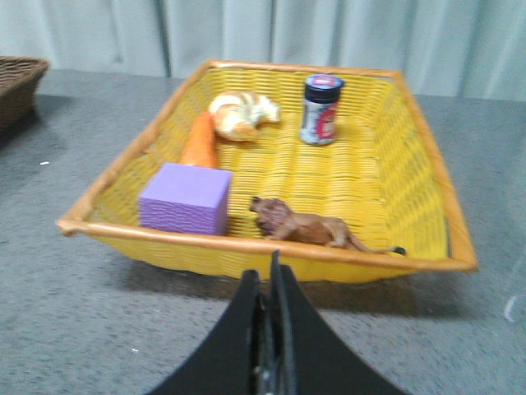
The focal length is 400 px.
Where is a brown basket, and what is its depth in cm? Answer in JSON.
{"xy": [22, 80], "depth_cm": 54.8}
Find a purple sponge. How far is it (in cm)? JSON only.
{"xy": [185, 197], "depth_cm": 31.0}
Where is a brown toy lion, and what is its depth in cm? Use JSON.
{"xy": [278, 222], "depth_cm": 33.8}
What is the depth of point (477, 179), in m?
0.480
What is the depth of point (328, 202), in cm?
42.5
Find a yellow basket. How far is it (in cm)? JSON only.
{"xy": [380, 178], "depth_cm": 45.6}
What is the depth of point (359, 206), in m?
0.415
